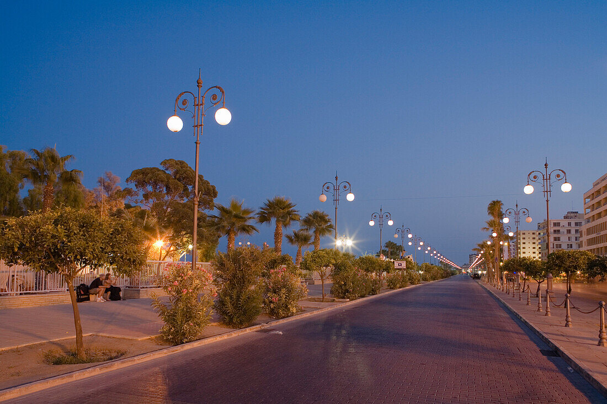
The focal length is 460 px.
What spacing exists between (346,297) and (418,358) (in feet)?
51.9

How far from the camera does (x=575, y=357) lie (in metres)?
9.02

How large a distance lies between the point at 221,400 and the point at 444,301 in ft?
71.1

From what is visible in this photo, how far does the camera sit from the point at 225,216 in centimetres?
3250

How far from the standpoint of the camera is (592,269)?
25.3 m

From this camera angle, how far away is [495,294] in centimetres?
3344

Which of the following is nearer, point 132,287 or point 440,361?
point 440,361

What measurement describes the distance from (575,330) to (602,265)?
45.4 feet

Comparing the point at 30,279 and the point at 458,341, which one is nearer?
the point at 458,341

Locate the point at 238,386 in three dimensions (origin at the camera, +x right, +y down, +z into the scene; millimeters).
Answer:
(-952, 2682, 6723)

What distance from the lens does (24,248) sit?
7.59 meters

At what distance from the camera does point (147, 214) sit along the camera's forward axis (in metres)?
42.7

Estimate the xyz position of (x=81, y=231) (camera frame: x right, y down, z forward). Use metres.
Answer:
(-3.68, 0.49, 7.67)

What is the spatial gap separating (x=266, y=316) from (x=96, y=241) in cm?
930

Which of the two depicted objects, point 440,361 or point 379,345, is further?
point 379,345

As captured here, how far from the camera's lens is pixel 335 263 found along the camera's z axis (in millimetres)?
23125

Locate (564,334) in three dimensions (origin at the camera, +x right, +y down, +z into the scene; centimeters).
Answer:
(702, 356, 1241)

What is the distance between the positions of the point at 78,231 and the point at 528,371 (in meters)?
8.06

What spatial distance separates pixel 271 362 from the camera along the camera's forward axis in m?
8.46

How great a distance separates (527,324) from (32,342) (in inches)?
556

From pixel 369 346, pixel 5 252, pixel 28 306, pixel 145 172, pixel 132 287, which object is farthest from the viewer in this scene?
pixel 145 172

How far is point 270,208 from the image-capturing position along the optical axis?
3747cm

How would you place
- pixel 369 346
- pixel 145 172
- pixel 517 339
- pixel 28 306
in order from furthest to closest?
pixel 145 172, pixel 28 306, pixel 517 339, pixel 369 346
